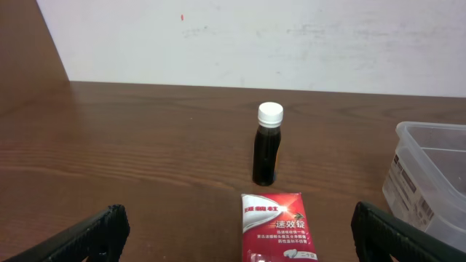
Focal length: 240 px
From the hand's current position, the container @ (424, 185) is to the right.
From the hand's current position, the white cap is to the right.
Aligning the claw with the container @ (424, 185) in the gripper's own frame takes 18.6 cm to the right and 7.6 cm down.
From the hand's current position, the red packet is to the right.
